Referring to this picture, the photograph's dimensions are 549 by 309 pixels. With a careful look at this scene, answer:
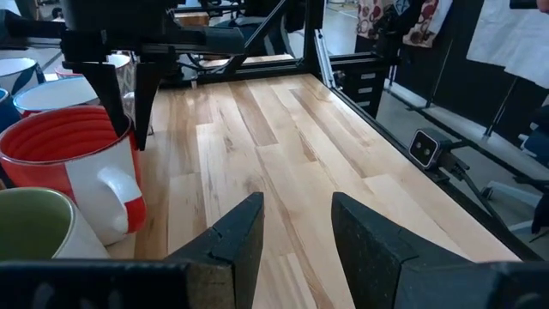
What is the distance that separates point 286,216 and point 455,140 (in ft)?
6.62

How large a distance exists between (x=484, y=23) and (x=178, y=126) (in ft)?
6.99

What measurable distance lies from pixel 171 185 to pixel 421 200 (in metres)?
0.34

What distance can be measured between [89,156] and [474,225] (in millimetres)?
398

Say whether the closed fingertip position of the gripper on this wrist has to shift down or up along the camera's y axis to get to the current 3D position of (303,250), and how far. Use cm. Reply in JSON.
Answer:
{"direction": "down", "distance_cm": 8.2}

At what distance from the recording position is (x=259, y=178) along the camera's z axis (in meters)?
0.40

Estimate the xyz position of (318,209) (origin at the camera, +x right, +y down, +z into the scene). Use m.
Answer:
(0.053, 0.065, 0.349)

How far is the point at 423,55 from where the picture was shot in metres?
2.31

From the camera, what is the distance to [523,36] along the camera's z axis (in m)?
1.58

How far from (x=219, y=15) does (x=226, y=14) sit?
0.10 metres

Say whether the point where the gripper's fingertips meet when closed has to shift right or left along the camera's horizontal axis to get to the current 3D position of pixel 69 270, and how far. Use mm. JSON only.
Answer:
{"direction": "left", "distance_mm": 36}

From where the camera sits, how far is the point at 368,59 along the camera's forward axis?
0.77 meters

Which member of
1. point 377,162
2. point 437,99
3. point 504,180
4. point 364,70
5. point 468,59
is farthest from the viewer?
point 437,99

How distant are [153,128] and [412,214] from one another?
44.7cm

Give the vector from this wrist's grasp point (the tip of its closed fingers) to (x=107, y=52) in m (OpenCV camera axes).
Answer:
(-0.129, -0.093, 0.085)

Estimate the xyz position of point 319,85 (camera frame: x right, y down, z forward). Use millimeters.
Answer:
(106, -175, 680)

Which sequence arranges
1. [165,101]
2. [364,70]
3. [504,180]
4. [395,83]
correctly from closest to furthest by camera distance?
[165,101] → [364,70] → [504,180] → [395,83]

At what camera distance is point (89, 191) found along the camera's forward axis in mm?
196

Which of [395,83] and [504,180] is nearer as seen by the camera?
[504,180]

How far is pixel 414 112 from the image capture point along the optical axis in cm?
228.0

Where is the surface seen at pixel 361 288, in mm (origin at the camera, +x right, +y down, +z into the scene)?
(24, 38, 79)

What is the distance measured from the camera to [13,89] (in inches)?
12.11

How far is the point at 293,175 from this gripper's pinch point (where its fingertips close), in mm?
294

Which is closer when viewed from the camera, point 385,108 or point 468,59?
point 468,59

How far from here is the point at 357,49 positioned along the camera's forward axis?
2763 millimetres

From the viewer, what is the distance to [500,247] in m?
0.30
